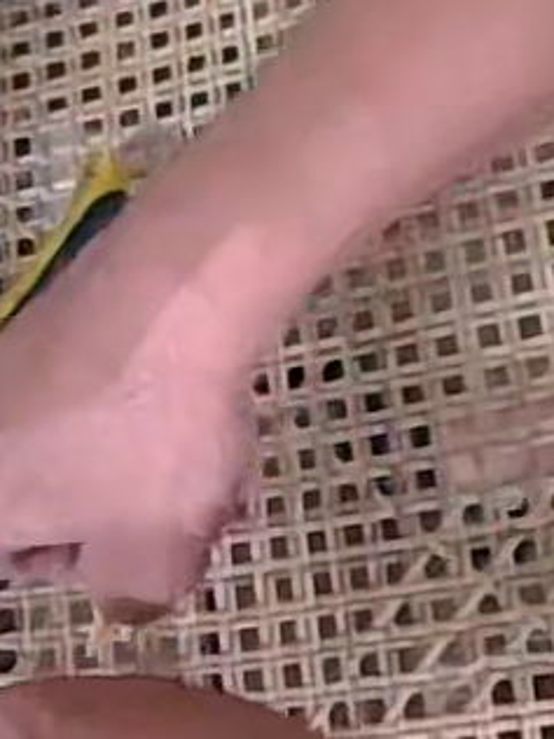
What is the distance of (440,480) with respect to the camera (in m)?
0.398

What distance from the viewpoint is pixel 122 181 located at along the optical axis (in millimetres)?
443

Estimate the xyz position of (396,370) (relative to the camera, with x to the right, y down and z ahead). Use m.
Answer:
(0.035, 0.001, 0.410)

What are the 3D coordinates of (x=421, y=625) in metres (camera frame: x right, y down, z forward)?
(0.041, 0.073, 0.390)

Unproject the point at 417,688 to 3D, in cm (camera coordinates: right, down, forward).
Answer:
(4.0, 9.1, 38.7)

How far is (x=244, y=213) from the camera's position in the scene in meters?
0.285

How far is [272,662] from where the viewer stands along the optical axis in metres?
0.402

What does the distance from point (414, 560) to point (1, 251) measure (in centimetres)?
17.9

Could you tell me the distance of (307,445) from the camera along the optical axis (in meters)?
0.413

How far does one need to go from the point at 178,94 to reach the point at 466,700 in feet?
0.715

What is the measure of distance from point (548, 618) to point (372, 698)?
5.5 cm

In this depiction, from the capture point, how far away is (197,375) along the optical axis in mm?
301

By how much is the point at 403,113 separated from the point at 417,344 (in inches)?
5.36

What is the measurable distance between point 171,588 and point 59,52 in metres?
0.226

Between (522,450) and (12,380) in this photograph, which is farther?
(522,450)

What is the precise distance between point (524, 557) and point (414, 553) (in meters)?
0.031

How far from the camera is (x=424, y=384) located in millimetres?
407

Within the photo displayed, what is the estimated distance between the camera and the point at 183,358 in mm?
298

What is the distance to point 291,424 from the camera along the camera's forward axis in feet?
1.366
